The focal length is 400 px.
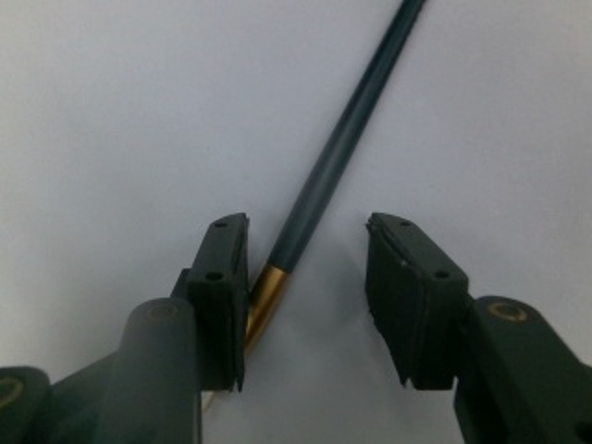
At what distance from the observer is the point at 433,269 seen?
2.84 inches

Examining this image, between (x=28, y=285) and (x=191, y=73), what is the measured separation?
0.250 ft

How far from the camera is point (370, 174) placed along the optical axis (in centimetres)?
11.3

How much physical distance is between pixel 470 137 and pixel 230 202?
6.9cm

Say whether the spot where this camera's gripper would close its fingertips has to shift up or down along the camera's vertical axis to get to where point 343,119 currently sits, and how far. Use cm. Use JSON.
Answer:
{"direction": "up", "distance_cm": 3.5}

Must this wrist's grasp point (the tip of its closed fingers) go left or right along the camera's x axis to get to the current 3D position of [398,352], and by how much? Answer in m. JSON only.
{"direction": "right", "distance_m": 0.017}

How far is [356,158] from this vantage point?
11.3cm

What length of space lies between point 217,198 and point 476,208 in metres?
0.072

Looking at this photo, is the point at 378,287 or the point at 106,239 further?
the point at 106,239

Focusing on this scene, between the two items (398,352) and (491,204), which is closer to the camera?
(398,352)

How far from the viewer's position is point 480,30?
115 millimetres

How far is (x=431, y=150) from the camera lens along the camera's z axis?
114mm

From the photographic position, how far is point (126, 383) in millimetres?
48

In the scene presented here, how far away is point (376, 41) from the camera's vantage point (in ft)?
0.376

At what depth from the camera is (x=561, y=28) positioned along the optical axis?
0.381 feet

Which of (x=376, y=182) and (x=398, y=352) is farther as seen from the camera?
(x=376, y=182)

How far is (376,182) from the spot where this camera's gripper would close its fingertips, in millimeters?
26

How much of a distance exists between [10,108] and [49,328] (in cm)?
6.4

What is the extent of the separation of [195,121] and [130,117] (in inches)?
0.74

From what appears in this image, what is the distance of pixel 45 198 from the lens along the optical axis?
4.35 inches

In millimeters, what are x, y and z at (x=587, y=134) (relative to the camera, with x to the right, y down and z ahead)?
(81, -24, 116)

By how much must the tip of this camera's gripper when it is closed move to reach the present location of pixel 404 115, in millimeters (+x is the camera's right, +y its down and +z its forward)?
(28, -36, 1)

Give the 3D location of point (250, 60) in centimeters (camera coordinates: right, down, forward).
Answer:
(-1.3, -4.6, 11.3)

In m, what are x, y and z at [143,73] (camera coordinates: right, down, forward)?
(-0.044, -0.043, 0.112)

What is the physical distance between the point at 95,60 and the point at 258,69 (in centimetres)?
4.7
